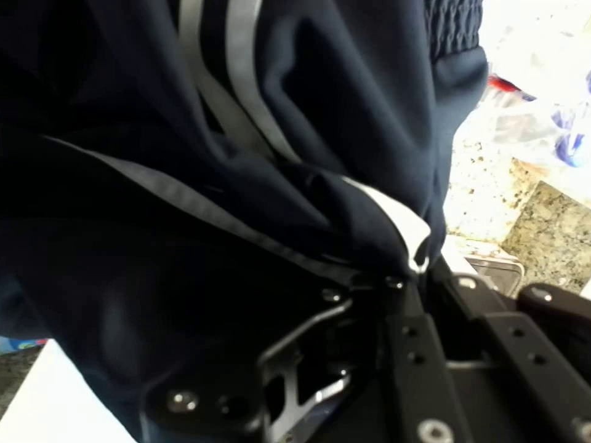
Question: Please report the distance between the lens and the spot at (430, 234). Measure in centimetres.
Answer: 15.1 centimetres.

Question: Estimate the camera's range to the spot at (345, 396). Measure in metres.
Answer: 0.089 metres.

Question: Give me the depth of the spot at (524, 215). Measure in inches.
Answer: 26.7 inches.

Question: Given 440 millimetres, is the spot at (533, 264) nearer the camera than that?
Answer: No.

